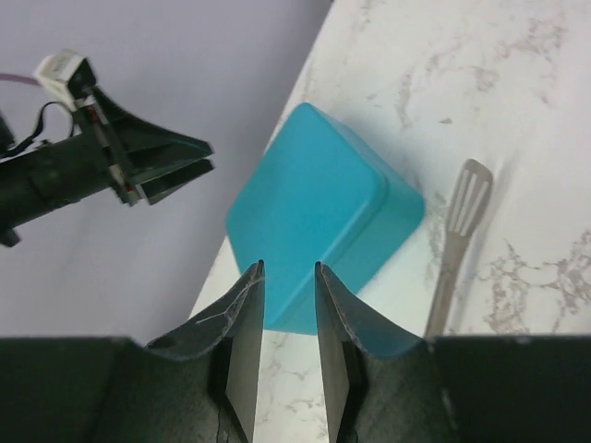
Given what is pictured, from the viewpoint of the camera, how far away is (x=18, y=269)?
1.703 feet

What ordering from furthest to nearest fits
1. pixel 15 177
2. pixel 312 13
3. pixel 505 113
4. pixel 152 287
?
pixel 152 287, pixel 312 13, pixel 15 177, pixel 505 113

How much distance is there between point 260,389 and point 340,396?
0.38 metres

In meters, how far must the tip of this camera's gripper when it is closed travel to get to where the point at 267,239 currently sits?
0.22

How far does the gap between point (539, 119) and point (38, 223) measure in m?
0.60

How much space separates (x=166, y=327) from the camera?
674 mm

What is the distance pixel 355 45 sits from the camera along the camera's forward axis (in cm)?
45.6

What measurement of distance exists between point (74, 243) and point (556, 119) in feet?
1.98

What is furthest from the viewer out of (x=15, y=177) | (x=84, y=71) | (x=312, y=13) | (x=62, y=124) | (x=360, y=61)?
(x=312, y=13)

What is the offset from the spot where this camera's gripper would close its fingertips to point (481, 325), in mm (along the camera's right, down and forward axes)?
(133, 51, 101)

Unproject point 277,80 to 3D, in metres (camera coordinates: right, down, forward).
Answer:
(-0.027, -0.235, 0.596)

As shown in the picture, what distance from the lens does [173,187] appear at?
37.9 centimetres

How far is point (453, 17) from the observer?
0.34 meters

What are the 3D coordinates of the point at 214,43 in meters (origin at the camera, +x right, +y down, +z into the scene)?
(-0.117, -0.265, 0.532)

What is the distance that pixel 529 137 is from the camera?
0.26 meters

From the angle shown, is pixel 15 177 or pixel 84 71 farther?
pixel 84 71

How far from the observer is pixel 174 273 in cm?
63.8

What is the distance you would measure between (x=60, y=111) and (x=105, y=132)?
0.700 ft

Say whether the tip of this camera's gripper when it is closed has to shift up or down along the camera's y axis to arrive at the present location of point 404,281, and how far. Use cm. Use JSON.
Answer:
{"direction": "down", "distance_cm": 2.9}

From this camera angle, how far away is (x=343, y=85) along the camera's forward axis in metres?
0.45

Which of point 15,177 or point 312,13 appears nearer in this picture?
point 15,177

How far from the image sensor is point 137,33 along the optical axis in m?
0.48

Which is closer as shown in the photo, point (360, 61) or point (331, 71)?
point (360, 61)

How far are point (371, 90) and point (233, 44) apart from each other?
0.839ft

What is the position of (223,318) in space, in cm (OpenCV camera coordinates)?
(-1.7, 2.4, 8.8)

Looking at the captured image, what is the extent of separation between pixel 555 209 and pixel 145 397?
27.2 centimetres

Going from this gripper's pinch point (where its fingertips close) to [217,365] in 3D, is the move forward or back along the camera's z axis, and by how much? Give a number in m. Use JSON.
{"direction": "back", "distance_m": 0.091}
